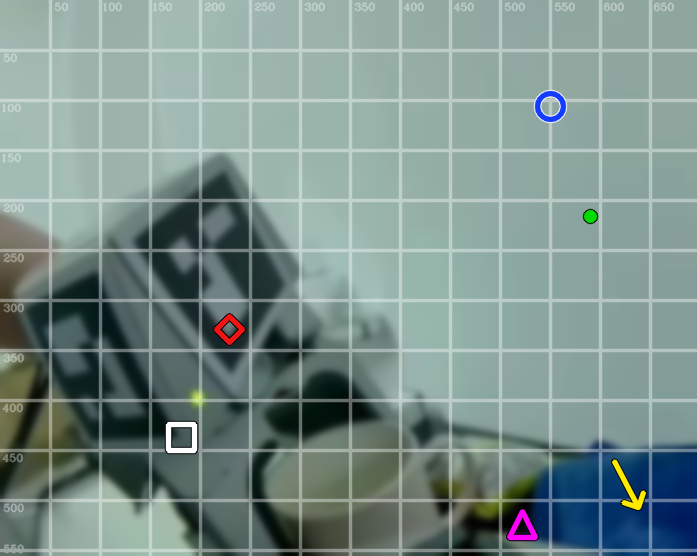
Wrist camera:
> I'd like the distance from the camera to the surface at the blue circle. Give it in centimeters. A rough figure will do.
Roughly 24 cm.
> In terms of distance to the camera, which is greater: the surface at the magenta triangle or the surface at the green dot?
The surface at the green dot.
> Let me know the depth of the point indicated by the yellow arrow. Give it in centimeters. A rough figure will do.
Roughly 11 cm.
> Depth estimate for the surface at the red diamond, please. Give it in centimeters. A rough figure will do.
Roughly 14 cm.
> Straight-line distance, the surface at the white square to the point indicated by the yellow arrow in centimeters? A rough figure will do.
Roughly 18 cm.
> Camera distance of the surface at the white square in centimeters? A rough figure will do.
Roughly 11 cm.
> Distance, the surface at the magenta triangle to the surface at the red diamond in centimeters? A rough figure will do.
Roughly 21 cm.
